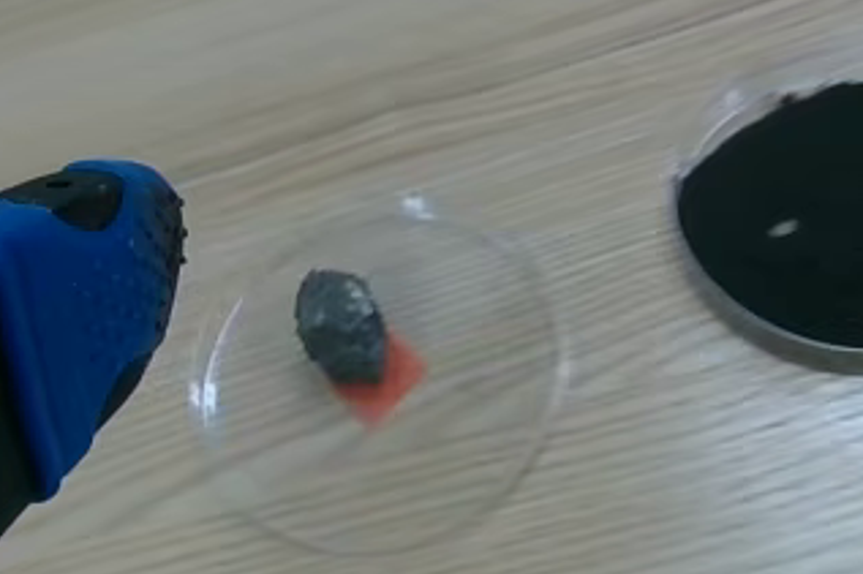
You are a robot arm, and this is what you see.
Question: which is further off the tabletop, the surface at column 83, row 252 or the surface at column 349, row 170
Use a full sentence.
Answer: Of the surface at column 83, row 252 and the surface at column 349, row 170, the surface at column 83, row 252 is higher.

